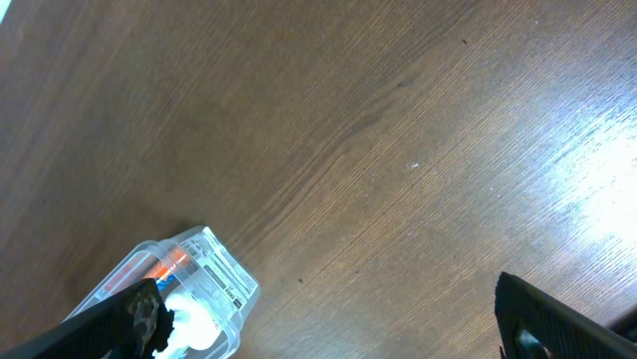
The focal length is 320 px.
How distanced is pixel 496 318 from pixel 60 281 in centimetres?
56.0

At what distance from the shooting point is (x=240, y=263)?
38.1cm

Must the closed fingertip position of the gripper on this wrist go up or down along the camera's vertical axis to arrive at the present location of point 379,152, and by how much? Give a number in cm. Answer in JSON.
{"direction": "up", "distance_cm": 6.2}

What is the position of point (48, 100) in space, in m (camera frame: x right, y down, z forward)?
(-0.335, -0.098, 0.401)

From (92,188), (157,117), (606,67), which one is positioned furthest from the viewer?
(92,188)

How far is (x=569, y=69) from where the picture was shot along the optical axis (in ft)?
0.94

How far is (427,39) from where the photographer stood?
30.5cm

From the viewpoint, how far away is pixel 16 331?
487 millimetres

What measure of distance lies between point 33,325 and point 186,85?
1.448 feet

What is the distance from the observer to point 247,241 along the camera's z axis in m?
0.38

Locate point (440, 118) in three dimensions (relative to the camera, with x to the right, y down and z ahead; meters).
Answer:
(0.122, -0.059, 0.315)

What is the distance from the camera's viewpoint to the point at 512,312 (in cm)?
8.0

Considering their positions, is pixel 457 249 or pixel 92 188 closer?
pixel 457 249

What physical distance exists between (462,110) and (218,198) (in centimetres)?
27.9

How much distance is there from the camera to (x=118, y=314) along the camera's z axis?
0.245ft

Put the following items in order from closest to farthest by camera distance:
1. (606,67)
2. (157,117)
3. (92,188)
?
(606,67), (157,117), (92,188)

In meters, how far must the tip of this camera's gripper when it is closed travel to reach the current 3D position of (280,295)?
0.31

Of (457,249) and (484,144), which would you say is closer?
(484,144)

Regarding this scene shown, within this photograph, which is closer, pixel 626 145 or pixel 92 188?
pixel 626 145

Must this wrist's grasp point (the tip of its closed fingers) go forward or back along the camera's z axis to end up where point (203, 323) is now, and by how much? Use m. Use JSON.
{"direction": "forward", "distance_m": 0.203}

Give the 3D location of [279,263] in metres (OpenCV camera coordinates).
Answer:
(-0.043, 0.100, 0.378)

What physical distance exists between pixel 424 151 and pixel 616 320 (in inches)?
9.94

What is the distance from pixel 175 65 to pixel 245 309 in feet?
0.91

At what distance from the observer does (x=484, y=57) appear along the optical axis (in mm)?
298

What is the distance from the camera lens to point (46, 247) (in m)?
0.45

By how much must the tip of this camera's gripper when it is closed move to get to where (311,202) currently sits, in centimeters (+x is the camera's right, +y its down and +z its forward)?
(-0.5, -0.8, 26.2)

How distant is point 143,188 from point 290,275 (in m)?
0.21
